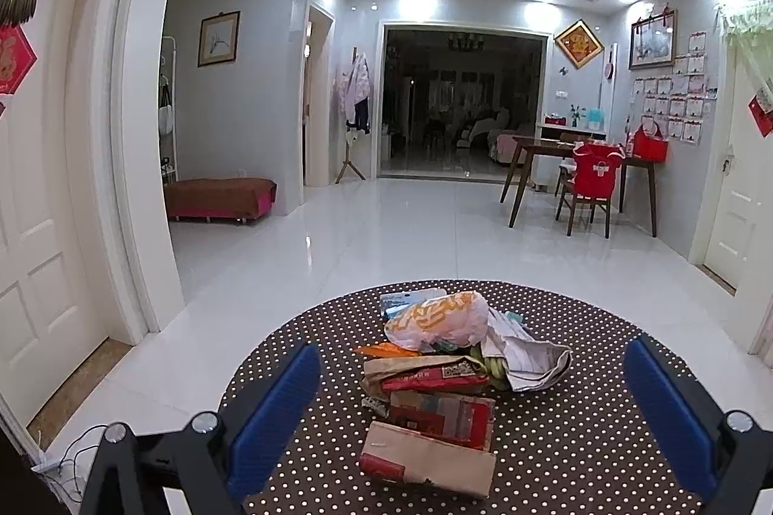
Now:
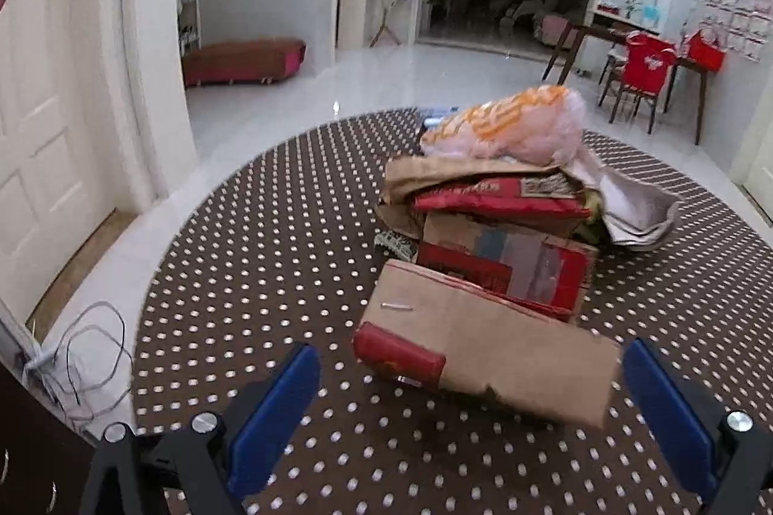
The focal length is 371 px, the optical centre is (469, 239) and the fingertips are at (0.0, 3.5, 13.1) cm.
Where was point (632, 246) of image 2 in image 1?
[530, 390]
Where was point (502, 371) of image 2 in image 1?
[434, 472]
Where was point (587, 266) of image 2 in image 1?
[490, 411]
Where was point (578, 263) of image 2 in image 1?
[484, 410]
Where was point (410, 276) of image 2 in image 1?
[383, 429]
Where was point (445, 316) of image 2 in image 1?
[403, 448]
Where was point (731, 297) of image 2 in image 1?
[622, 406]
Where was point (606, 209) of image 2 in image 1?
[508, 369]
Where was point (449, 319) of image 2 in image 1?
[405, 449]
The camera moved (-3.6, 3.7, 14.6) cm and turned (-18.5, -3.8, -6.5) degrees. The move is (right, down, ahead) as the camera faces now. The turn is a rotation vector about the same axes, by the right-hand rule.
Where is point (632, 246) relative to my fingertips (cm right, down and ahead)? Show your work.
In image 1: (530, 390)
Lens distortion: too large to triangulate
Estimated depth: about 24.2 cm
Right of the camera: about 11.4 cm
Down from the camera: about 0.6 cm
From the fingertips = (right, down, depth) - fingertips = (11.4, 0.6, 24.2) - (0.0, 3.5, 13.1) = (11.4, -2.9, 11.1) cm
Would the fingertips close on that exact spot? no
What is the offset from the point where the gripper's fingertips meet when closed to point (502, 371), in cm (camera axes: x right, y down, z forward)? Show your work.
In image 1: (434, 472)
Lens distortion: too large to triangulate
Estimated depth: about 12.9 cm
Right of the camera: about 1.2 cm
Down from the camera: about 4.8 cm
From the fingertips = (right, down, depth) - fingertips = (1.2, 4.8, 12.9) - (0.0, 3.5, 13.1) = (1.2, 1.3, -0.2) cm
Would the fingertips close on that exact spot? maybe
